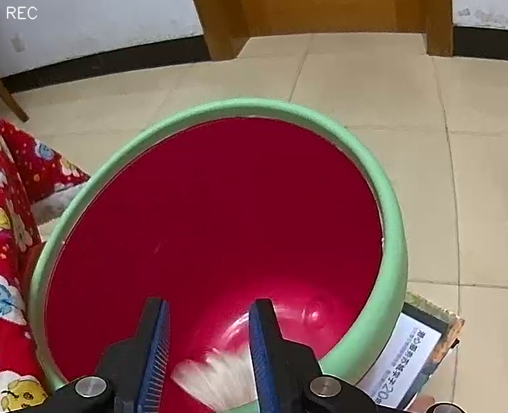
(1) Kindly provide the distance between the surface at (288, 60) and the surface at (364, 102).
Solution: The distance is about 429 mm.
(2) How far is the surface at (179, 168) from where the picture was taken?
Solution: I'd estimate 326 mm.
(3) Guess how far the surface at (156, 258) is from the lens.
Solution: Maybe 359 mm.
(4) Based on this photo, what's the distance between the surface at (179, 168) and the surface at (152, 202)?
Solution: 38 mm or so.
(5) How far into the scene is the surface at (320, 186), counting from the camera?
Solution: Around 301 mm.
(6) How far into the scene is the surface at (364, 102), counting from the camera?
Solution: It's roughly 1209 mm from the lens.
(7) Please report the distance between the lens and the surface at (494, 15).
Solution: I'd estimate 1133 mm.
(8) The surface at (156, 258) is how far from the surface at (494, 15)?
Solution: 1432 mm
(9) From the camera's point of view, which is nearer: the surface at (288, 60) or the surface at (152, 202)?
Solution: That would be the surface at (152, 202).
